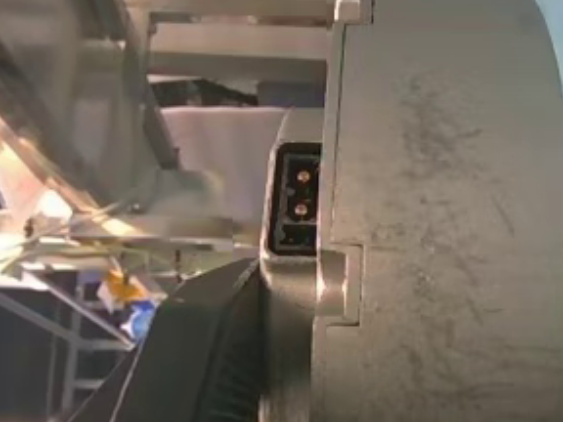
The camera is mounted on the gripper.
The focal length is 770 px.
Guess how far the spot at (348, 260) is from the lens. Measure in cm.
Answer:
~8 centimeters
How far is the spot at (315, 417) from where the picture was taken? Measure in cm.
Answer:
~8 centimeters
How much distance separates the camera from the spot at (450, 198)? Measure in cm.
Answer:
~8 centimeters
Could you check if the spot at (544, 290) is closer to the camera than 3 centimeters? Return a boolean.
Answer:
false
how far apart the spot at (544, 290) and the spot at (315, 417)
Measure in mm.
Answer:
~28 millimeters
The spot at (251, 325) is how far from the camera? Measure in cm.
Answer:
~9 centimeters
